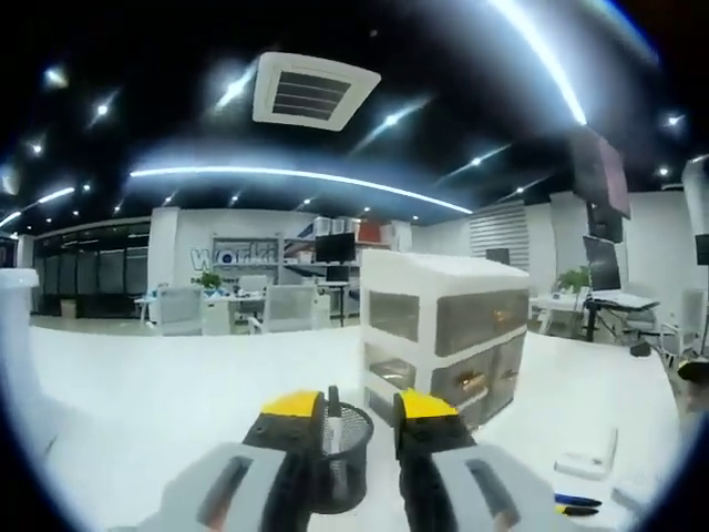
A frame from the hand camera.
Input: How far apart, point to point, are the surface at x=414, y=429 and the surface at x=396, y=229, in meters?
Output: about 6.028 meters
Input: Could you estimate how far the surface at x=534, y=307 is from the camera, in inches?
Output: about 80.1 inches
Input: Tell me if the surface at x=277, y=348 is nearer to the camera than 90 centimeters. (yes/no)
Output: yes
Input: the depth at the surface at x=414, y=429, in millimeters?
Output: about 70 millimeters
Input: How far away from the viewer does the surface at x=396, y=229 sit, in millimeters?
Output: about 5866 millimeters
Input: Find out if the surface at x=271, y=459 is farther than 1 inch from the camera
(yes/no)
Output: yes
